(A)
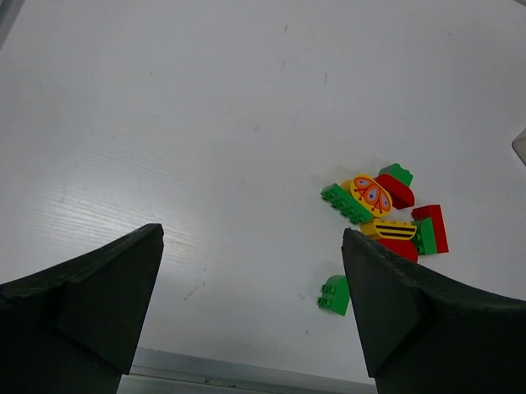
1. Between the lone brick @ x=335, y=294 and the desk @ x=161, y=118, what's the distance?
280 mm
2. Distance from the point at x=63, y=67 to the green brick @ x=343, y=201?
352 mm
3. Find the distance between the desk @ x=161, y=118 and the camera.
383 mm
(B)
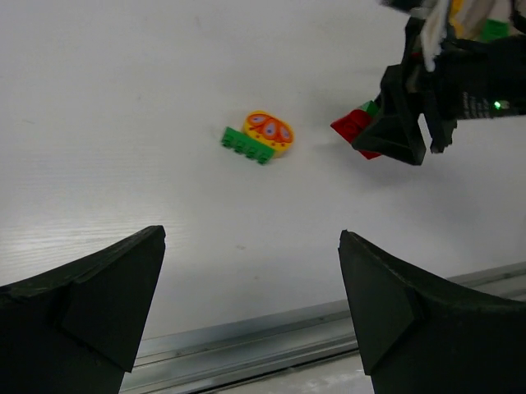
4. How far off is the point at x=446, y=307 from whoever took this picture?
62 mm
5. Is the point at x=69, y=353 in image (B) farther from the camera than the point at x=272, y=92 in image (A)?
No
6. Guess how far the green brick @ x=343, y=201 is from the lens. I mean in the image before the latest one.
398 mm
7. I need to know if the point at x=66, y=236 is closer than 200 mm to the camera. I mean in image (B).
No
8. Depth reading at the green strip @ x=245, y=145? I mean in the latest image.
379 mm
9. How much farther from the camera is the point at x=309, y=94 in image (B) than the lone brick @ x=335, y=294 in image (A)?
71 mm
